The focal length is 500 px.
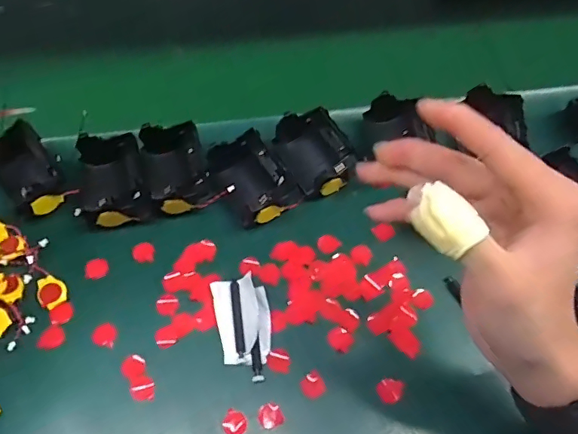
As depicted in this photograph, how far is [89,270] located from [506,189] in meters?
0.29

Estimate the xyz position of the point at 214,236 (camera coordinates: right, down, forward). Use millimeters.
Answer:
(-60, 15, 395)

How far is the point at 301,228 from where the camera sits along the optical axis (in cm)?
40.7

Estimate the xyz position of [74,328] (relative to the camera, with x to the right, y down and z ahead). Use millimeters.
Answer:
(-154, 80, 350)

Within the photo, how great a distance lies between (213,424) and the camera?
12.79 inches

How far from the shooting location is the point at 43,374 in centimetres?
33.3

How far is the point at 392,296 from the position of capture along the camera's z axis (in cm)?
37.8

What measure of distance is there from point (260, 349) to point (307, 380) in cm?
3.8

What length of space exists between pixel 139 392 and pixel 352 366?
146 mm

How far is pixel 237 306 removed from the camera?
362 millimetres

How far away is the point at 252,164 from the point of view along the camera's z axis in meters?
0.42

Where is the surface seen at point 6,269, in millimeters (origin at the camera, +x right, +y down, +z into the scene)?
(-211, 39, 365)

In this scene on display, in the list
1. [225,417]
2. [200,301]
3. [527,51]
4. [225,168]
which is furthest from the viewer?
[527,51]

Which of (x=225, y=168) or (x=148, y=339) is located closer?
(x=148, y=339)

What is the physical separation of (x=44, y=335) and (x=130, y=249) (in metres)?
0.09

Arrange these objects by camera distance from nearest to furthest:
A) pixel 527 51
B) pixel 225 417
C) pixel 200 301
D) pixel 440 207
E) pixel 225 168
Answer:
pixel 440 207 < pixel 225 417 < pixel 200 301 < pixel 225 168 < pixel 527 51

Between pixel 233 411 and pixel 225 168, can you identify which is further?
pixel 225 168

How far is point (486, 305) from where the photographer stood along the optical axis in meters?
0.24

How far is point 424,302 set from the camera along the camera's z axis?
1.244ft

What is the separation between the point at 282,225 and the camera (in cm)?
40.7

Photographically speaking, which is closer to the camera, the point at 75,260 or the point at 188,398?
the point at 188,398

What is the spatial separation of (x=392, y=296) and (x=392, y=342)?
0.04 meters
